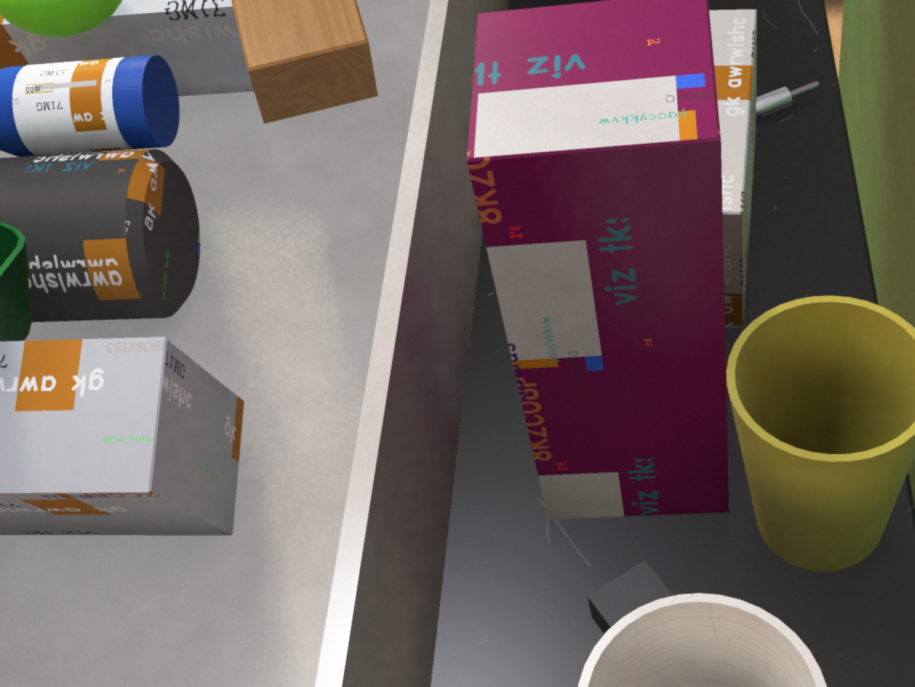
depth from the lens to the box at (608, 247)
Looks like 17.3 inches.
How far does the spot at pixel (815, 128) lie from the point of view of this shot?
It's roughly 27.3 inches from the lens.
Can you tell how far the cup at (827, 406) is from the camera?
The depth is 21.3 inches.
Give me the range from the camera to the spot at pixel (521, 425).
24.1 inches from the camera.
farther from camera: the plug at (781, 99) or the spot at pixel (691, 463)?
The plug at (781, 99) is the more distant one.
